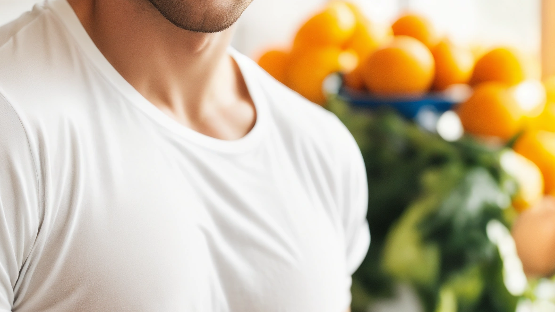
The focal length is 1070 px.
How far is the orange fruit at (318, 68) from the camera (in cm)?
181.2
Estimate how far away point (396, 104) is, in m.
1.658
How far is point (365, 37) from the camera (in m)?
1.842
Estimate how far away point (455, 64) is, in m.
1.694
